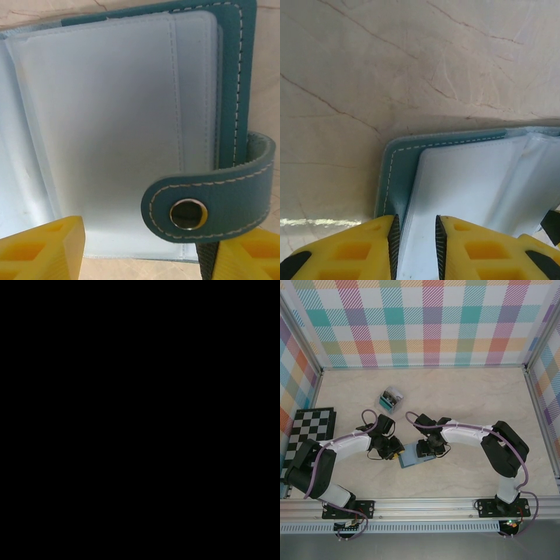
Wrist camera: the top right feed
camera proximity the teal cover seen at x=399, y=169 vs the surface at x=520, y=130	The teal cover seen at x=399, y=169
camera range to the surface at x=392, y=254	3.0 in
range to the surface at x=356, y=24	2.3 in
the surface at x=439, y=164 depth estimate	3.5 in
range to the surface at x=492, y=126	4.1 in
